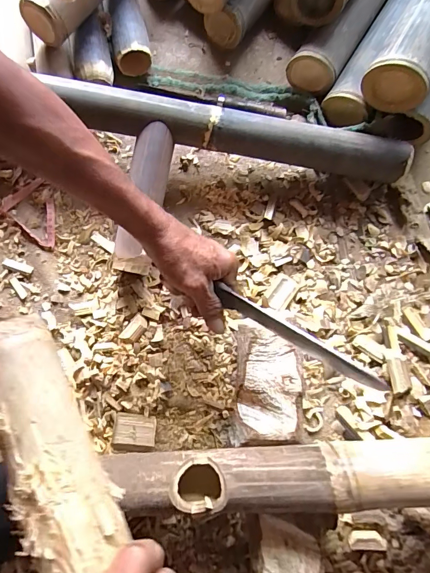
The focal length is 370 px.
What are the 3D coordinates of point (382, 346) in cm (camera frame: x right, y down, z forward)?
(20.8, 6.6, 52.1)

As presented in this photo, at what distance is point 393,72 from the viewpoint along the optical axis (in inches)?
17.90

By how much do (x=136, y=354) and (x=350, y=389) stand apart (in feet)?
0.90

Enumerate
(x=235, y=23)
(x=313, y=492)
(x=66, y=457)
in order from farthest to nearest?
(x=235, y=23)
(x=313, y=492)
(x=66, y=457)

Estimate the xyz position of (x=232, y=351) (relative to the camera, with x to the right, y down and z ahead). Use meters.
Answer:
(0.017, 0.076, 0.513)

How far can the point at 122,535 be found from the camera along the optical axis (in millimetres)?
308

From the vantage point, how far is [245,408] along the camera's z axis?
46.4 centimetres

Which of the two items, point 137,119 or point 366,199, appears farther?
point 366,199

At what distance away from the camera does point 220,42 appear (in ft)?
1.88

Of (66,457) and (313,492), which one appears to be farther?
(313,492)

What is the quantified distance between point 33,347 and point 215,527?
0.31m

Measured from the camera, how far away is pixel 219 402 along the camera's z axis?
498 mm

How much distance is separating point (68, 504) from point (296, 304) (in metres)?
0.34

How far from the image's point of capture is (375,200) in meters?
0.56

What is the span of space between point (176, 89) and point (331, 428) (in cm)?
53.3

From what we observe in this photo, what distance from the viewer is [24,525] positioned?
0.28 m

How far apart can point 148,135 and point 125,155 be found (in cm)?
9.5

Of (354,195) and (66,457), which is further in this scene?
(354,195)

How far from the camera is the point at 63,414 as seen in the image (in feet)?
1.00

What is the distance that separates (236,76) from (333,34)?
0.16 meters

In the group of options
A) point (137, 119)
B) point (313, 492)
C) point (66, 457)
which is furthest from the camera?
point (137, 119)

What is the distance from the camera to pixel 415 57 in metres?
0.44

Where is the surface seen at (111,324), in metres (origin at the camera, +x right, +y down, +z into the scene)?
(-0.142, 0.044, 0.493)
